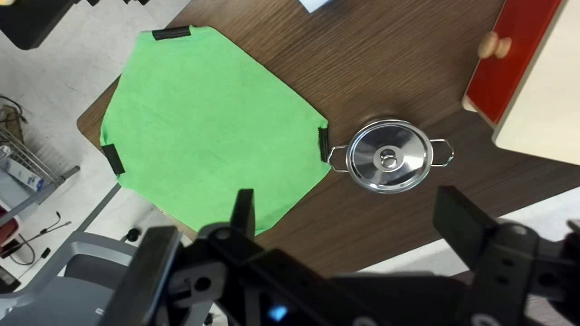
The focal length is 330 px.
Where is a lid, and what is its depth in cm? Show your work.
Location: (389, 153)
Opposite edges: (347, 156), (432, 156)
Size in pixels = 432 - 347 = 85 px
Physical size ≈ 10.2 cm
Distance from the camera = focal length × physical size / size in pixels = 330 × 10.2 / 85 = 39.6 cm
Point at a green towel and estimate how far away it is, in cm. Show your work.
Location: (210, 127)
Opposite edges: (122, 72), (294, 203)
Size in pixels = √((294 - 122)² + (203 - 72)²) = 216 px
Physical size ≈ 29.8 cm
Distance from the camera = focal length × physical size / size in pixels = 330 × 29.8 / 216 = 45.5 cm
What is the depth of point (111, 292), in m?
0.939
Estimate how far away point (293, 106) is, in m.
0.424
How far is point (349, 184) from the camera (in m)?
0.472
